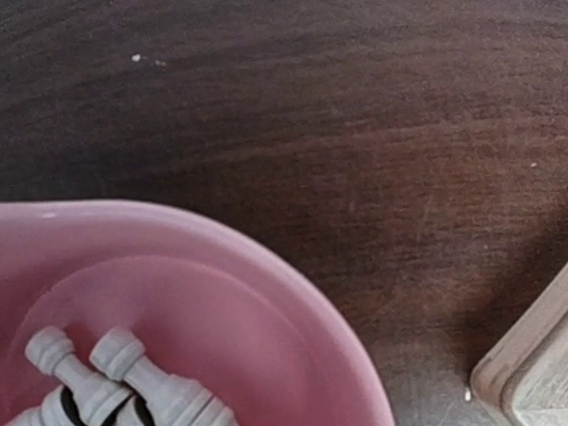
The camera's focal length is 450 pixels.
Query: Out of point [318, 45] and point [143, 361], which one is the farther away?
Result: point [318, 45]
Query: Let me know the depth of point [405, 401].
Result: 12.1 cm
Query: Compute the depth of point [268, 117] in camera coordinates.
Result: 13.5 cm
